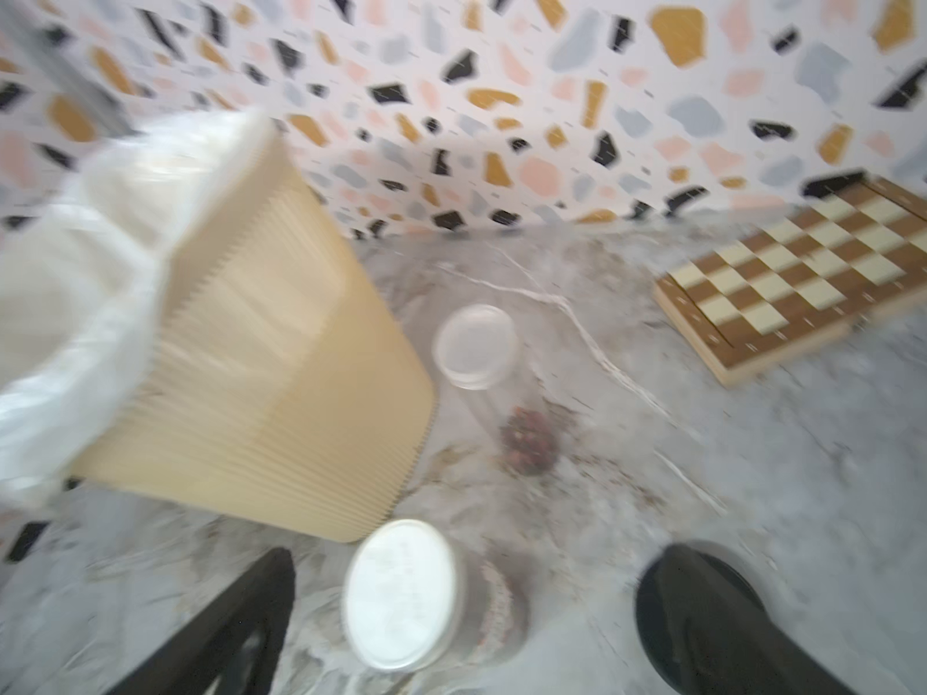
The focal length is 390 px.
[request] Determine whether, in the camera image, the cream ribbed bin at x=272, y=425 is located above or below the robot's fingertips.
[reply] above
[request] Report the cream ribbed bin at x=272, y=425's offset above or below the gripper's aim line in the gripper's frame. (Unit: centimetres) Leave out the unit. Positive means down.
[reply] 7.3
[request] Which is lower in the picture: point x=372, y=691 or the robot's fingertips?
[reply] point x=372, y=691
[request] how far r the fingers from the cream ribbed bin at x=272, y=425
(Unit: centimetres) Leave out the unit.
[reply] 21.5
